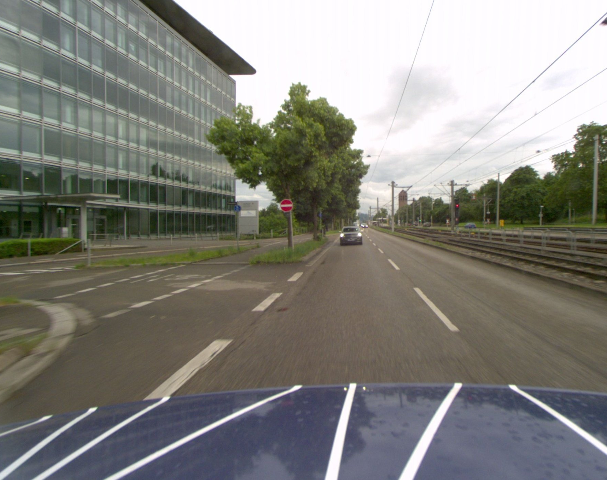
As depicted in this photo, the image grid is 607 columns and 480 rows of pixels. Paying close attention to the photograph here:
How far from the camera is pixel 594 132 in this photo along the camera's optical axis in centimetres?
3740

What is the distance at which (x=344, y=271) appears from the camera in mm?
11040

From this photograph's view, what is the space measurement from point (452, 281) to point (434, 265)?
2784 millimetres

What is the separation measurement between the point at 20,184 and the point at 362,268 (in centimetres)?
4124

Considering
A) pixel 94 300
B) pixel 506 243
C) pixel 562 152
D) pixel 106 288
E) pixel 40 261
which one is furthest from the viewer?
pixel 562 152

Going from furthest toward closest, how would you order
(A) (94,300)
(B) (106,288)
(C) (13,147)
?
(C) (13,147), (B) (106,288), (A) (94,300)

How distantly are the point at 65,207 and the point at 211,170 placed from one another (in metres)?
23.1

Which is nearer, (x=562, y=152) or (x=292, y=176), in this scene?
(x=292, y=176)

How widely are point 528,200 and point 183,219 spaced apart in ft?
244

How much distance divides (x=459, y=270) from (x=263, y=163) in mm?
9379

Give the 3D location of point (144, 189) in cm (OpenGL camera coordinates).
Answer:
(-1947, 650, -4311)

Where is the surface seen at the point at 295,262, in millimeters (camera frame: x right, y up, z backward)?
(-224, -946, -13298)

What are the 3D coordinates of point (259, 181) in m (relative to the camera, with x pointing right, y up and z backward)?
(-1.86, 2.66, -14.54)

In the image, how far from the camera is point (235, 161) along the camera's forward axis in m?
16.5

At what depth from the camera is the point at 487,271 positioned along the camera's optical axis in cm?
821

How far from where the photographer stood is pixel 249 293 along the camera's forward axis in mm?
8533

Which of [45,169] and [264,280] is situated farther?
[45,169]

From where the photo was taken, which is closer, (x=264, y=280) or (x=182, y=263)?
(x=264, y=280)

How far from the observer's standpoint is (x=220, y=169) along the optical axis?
56.8 metres

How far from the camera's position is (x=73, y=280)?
1293 centimetres

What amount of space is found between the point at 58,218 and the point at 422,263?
34.3 meters

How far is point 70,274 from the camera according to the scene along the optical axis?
14800 mm

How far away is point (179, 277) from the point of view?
12.2 meters
